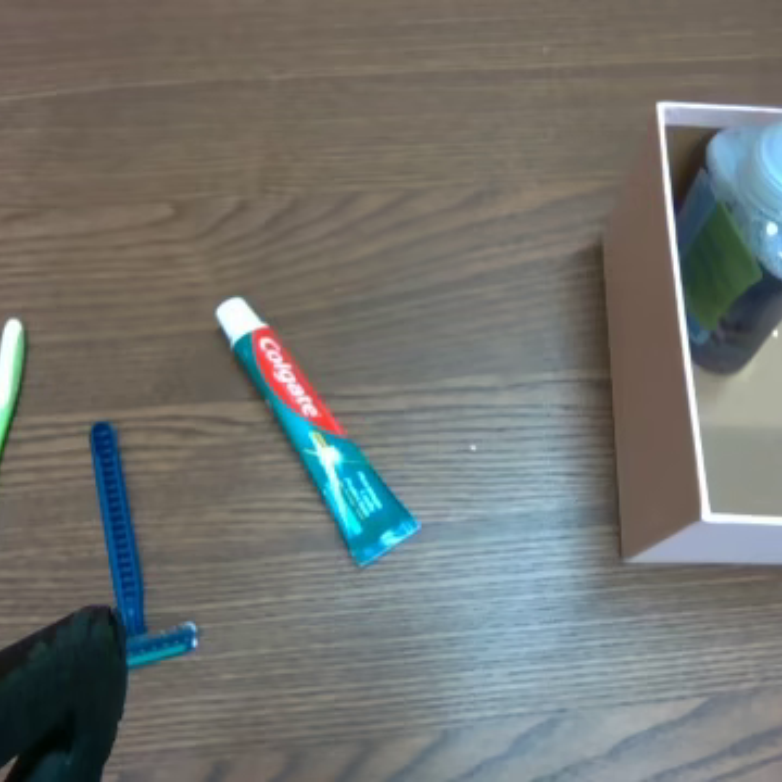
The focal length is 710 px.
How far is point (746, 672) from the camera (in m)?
0.317
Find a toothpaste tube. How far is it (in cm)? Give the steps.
Location: (374, 520)
Endpoints: (240, 297), (390, 547)
Apparent span = √((390 − 240)² + (547 − 297)²) = 292 px
Actual span ≈ 14.5 cm
Depth = focal length × actual span / apparent span = 710 × 14.5 / 292 = 35.3 cm
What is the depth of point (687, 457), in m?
0.259
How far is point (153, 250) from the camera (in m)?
0.378
